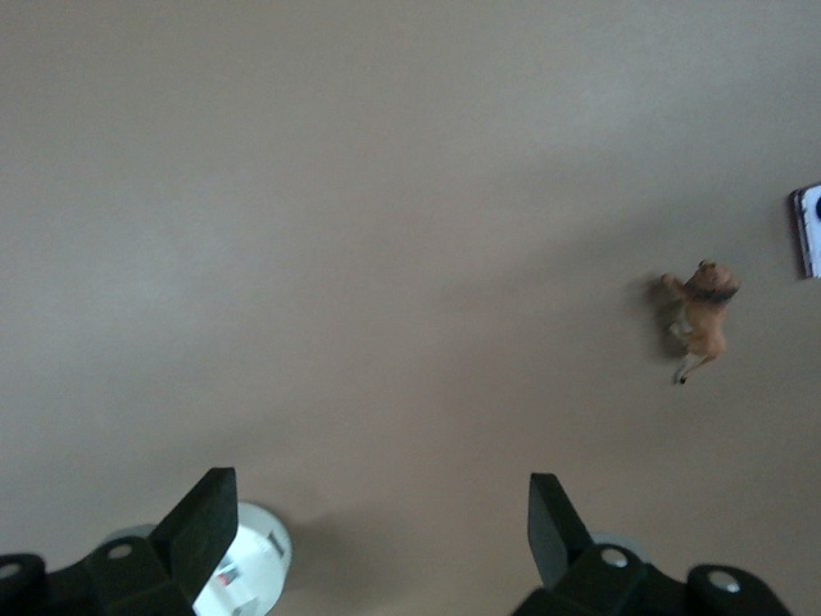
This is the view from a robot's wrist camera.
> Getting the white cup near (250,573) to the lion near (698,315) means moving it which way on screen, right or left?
right
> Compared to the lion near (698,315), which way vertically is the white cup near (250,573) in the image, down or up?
down
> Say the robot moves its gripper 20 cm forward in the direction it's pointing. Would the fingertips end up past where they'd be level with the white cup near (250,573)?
no
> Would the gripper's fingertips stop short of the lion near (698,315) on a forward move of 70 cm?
no
